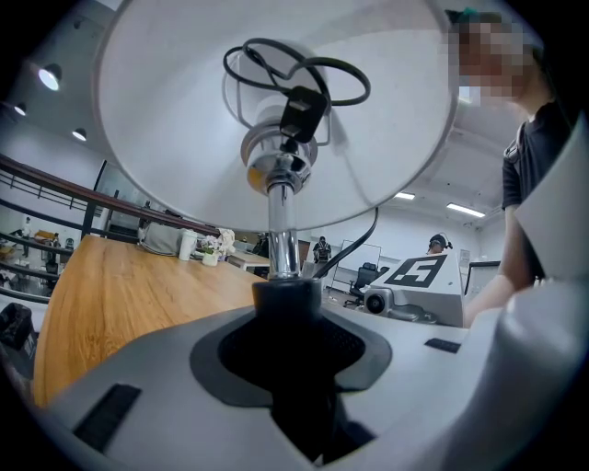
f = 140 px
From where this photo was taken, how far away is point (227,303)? Approximately 459 millimeters.
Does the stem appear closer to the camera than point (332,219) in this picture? Yes
